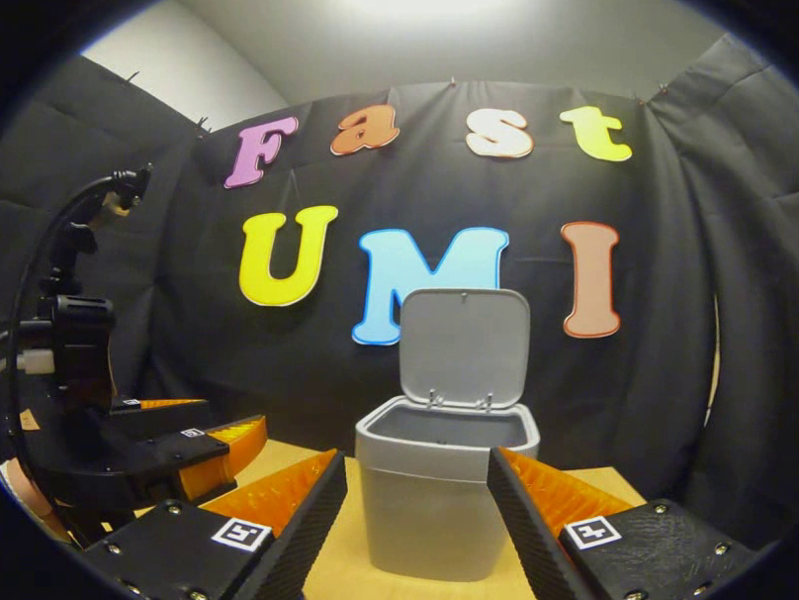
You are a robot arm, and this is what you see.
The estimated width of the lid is 19 cm.
